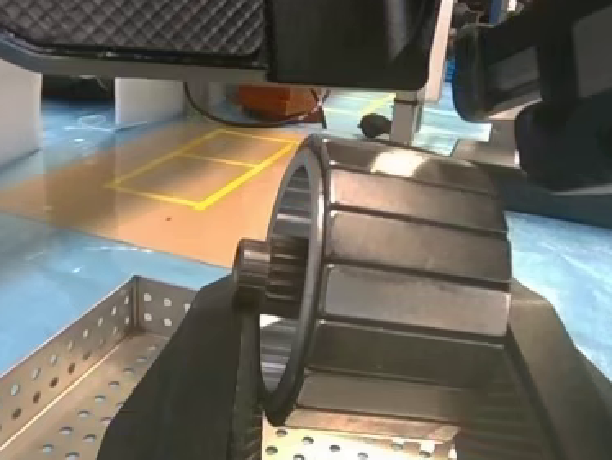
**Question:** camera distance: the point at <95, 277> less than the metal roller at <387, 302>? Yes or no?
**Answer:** no

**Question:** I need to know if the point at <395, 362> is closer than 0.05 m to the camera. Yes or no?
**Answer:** no

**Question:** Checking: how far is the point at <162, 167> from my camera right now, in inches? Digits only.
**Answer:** 29.0

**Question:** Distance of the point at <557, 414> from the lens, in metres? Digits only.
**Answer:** 0.065

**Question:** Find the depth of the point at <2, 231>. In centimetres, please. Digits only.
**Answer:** 53.4

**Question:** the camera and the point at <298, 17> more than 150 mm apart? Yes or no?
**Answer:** no

